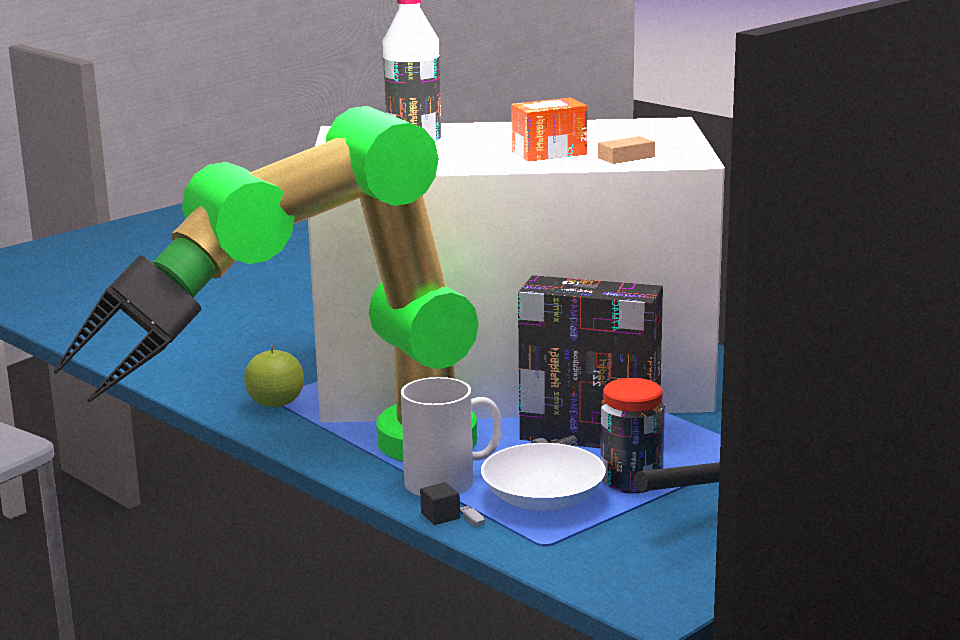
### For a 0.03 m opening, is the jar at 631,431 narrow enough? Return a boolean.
false

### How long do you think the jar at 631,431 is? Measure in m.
roughly 0.13 m

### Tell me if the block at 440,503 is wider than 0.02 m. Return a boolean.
true

